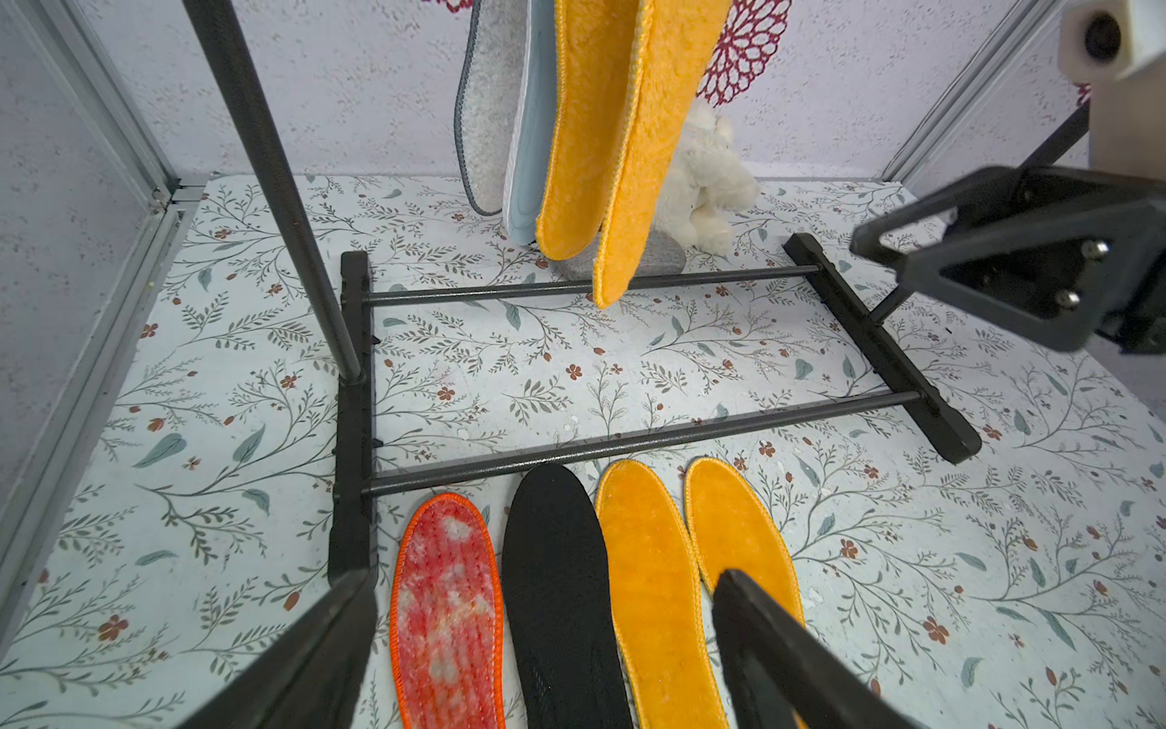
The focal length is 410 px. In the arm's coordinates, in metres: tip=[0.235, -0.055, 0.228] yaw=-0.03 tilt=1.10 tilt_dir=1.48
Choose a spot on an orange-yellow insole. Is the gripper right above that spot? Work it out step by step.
Orange-yellow insole: pixel (650, 550)
Where the gripper would land: (514, 647)
Error right in the image ≈ 0.099 m
Error up in the image ≈ 0.058 m
Image right, in the arm's axes = (cos(yaw), sin(yaw)) = (cos(-0.03), sin(-0.03)) = (1.000, -0.030)
Image up, in the arm's axes = (-sin(yaw), cos(yaw)) = (0.030, 1.000)
Move = error right · image right + error up · image up = 0.099 · (1.000, -0.030) + 0.058 · (0.030, 1.000) = (0.101, 0.055) m
New position = tip + move = (0.235, -0.055) + (0.101, 0.055) = (0.336, 0.000) m
Length of the move = √(0.101² + 0.055²) = 0.115 m
Lined up (within 0.02 m)? 0.115 ≥ 0.02, so no
